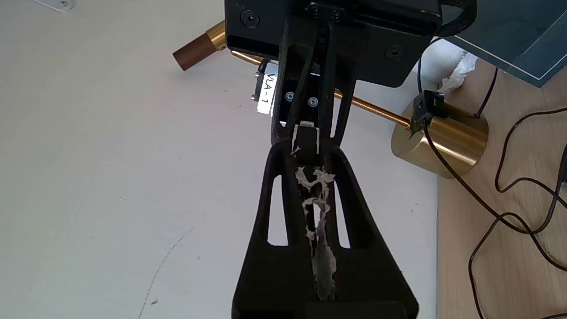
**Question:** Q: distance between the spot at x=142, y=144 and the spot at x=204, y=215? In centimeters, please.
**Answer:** approximately 14.5 cm

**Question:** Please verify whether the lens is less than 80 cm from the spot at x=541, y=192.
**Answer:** yes

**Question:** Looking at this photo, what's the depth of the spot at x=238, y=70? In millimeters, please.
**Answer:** approximately 589 mm

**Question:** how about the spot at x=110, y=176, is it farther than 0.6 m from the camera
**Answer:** no

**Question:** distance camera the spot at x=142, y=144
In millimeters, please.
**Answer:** approximately 483 mm

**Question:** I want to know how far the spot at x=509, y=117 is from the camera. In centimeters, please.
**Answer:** approximately 51.7 cm

